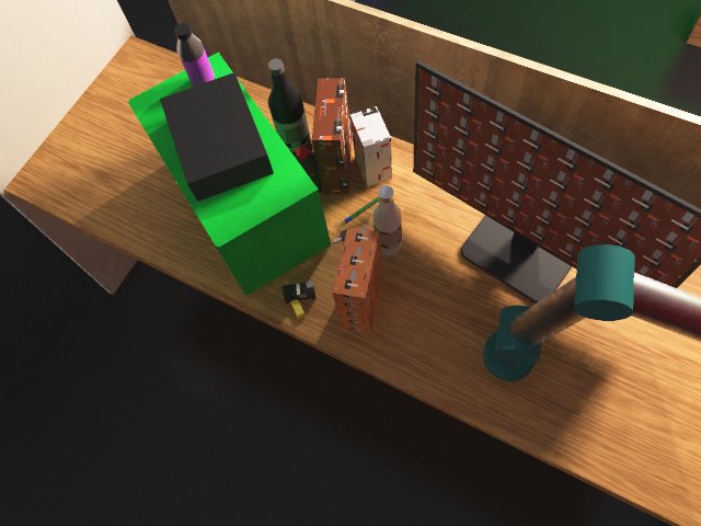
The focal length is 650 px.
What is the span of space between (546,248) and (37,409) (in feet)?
5.49

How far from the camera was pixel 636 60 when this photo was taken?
2.48 metres

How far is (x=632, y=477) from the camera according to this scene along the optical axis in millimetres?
1230

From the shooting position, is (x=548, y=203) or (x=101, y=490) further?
(x=101, y=490)

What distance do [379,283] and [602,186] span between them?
1.690ft

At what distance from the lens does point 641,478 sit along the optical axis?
4.029 ft

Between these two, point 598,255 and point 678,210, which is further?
point 678,210

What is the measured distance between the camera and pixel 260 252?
132.5 centimetres

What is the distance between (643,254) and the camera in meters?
1.15

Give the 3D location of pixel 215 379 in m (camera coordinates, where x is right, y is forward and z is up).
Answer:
(-0.435, 2.081, -0.375)

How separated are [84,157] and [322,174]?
63.9 centimetres

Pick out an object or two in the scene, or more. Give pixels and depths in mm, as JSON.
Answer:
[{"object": "box", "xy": [371, 146], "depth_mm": 1396}, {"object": "monitor", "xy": [547, 194], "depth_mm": 1192}, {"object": "bottle", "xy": [193, 56], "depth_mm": 1286}]

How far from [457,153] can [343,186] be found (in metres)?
0.32

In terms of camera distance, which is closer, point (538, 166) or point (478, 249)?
point (538, 166)

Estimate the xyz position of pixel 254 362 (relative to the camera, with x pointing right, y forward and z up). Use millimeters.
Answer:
(-310, 2095, -321)

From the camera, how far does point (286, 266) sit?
1.44 metres

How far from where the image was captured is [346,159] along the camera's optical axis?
1475 mm

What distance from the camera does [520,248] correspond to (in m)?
1.43
